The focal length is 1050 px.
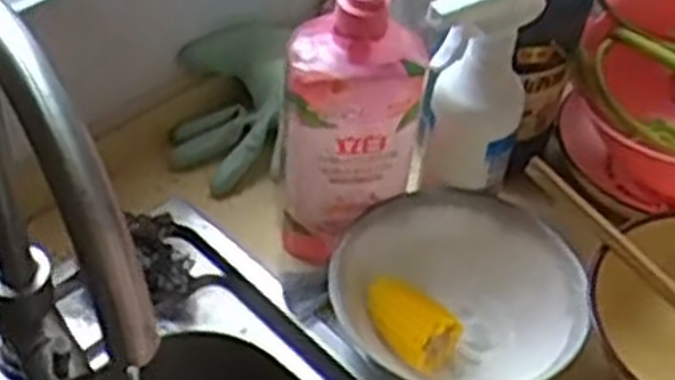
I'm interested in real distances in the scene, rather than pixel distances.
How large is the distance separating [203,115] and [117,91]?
0.073m

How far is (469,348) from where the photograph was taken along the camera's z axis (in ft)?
2.456

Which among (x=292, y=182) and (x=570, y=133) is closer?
(x=292, y=182)

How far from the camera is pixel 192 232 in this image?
31.46 inches

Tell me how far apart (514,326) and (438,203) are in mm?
106

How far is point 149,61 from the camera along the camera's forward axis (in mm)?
819

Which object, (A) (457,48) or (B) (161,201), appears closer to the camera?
(A) (457,48)

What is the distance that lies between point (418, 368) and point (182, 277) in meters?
0.185

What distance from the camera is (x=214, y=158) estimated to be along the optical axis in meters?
0.855

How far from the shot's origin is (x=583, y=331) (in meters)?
0.696

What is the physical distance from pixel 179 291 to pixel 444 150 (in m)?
0.216

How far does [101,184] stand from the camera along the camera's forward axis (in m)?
0.409

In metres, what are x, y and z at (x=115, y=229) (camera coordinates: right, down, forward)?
(-0.087, 0.015, 0.413)

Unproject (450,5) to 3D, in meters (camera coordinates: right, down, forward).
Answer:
(0.071, -0.116, 0.668)

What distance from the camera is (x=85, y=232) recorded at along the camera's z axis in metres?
0.411

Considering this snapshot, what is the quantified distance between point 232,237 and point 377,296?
13.9 centimetres

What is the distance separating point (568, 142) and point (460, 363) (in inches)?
8.32

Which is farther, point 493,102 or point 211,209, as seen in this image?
point 211,209

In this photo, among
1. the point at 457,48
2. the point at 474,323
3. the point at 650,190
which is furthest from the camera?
the point at 650,190

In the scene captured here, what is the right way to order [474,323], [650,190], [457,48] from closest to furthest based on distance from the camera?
[457,48] < [474,323] < [650,190]

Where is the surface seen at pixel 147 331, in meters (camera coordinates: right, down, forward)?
(-0.078, 0.058, 0.429)

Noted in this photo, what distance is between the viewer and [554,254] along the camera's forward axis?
0.746m

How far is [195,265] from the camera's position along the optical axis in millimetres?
776
